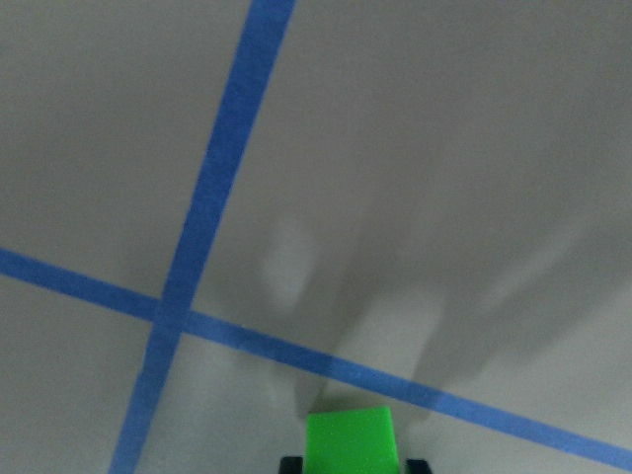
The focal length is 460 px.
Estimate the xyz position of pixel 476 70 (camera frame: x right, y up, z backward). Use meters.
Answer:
(0.041, 0.043, -0.118)

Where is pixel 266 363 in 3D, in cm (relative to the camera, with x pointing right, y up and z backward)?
(-1.8, -4.6, -16.4)

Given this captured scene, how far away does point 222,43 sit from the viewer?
11.6cm

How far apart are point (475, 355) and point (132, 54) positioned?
5.64 inches

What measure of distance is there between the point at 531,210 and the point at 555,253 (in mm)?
18

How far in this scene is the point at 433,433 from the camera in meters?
0.178

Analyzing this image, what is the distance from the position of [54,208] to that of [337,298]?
91 millimetres

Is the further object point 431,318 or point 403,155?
point 431,318

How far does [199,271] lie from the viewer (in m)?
0.147

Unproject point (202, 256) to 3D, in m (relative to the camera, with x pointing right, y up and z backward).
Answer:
(-0.036, -0.007, -0.144)

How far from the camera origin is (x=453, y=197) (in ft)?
0.441

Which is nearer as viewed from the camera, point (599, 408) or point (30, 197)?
point (30, 197)

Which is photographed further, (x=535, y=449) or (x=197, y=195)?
(x=535, y=449)

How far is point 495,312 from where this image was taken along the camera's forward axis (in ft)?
0.500

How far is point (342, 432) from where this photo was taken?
15.8cm

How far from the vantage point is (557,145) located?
0.417ft

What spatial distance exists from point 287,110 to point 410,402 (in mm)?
116

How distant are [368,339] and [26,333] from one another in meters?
0.119

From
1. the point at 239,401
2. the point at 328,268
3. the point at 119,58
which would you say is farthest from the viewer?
the point at 239,401

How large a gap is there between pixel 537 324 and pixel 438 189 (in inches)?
2.46

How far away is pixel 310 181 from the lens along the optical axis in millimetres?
133

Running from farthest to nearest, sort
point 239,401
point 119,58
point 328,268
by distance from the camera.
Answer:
point 239,401 → point 328,268 → point 119,58

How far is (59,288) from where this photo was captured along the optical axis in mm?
150
